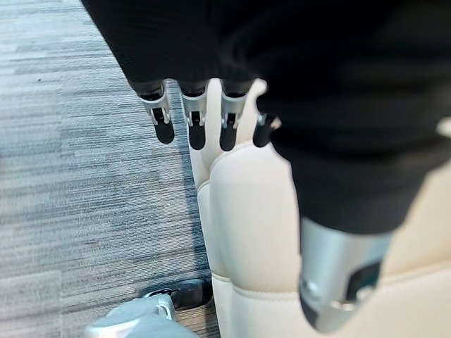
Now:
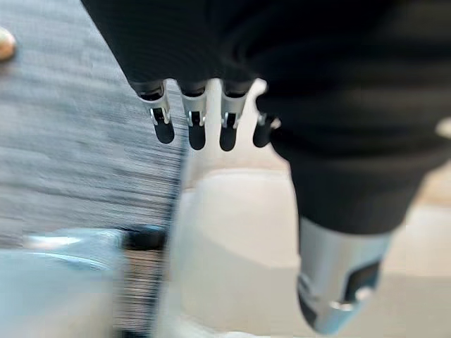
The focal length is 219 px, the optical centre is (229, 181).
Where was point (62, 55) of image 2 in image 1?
[47, 170]
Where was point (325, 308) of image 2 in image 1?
on the gripper
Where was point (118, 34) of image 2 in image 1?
on the gripper
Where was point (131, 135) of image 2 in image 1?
[141, 226]
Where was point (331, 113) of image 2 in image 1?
on the gripper
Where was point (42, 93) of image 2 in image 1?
[40, 217]
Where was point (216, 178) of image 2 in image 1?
[266, 310]
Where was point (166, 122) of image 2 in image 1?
on the gripper
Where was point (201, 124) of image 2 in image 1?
on the gripper
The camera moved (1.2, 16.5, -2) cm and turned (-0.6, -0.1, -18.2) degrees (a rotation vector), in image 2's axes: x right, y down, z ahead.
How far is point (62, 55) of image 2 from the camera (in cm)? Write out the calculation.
Same point in image 1: (47, 170)
Lens distortion: small
Without the rotation = (47, 170) rotated by (0.6, 0.1, 18.2) degrees = (60, 111)
Parallax in y = 111 − 55 = 56 px
Pixels from centre = 111 − 181 = -70 px
Depth = (focal length × move down − pixels from centre × move ahead) / parallax = (219 × 16.5 − (-70) × (-2)) / 56 = (3613.5 − 140) / 56 = 3473.5 / 56 = 62.0 cm
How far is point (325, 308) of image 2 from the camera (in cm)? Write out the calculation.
Same point in image 1: it moves with the camera, so can't triangulate
Depth by eye ≈ 8.1 cm
